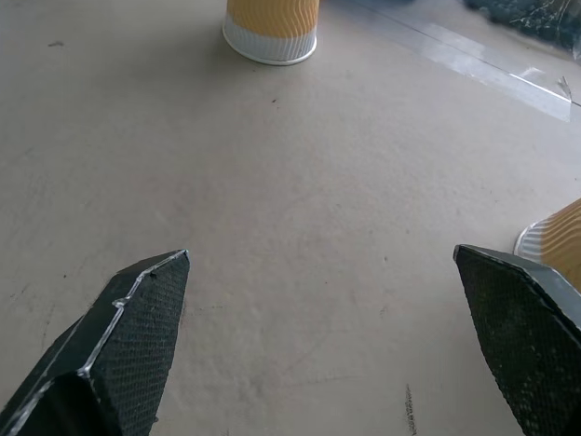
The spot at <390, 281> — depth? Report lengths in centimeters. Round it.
The spot at <390, 281> sits about 17 centimeters away.
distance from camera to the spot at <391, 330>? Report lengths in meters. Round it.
Maybe 0.16 meters.
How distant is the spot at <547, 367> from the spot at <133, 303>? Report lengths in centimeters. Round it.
Close to 8 centimeters.
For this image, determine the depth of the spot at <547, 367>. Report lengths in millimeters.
Close to 65 millimeters.
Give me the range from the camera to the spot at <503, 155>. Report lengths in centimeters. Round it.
Roughly 24 centimeters from the viewpoint.
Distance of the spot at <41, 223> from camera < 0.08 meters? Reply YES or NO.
NO.
